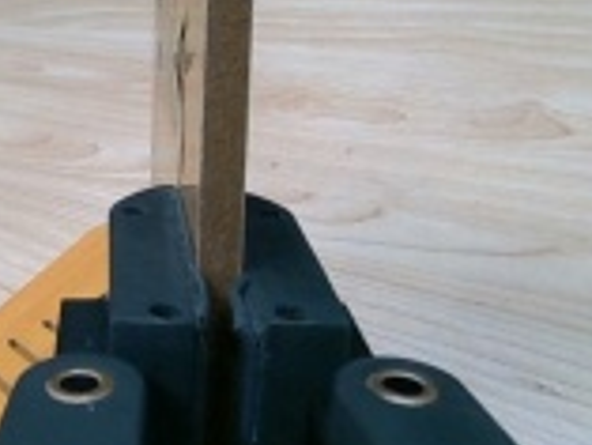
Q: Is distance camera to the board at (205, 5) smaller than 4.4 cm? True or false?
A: false
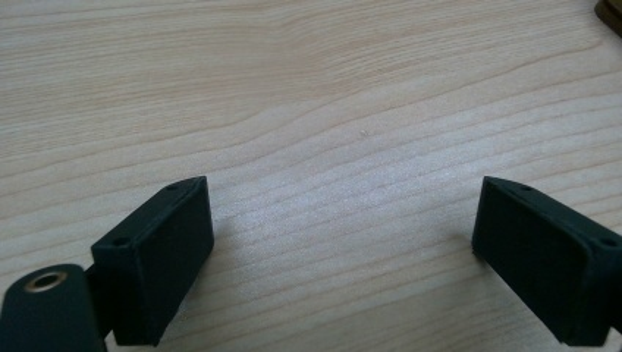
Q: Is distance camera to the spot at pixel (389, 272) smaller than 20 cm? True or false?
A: true
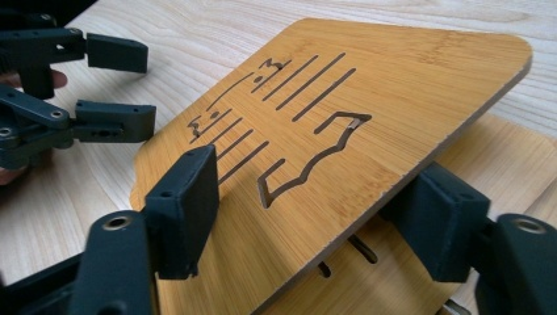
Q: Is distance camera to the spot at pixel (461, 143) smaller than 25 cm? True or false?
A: true
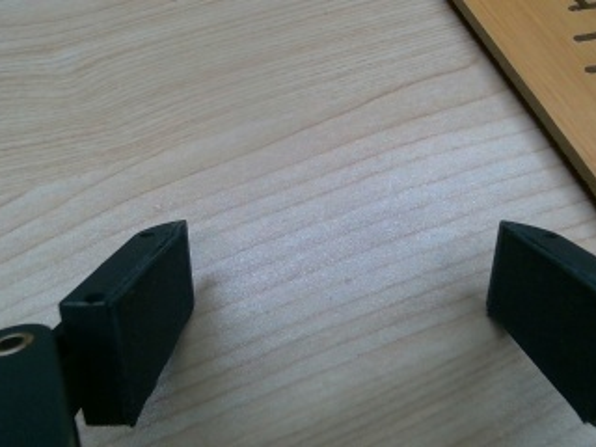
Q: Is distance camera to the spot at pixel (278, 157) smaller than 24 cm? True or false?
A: true
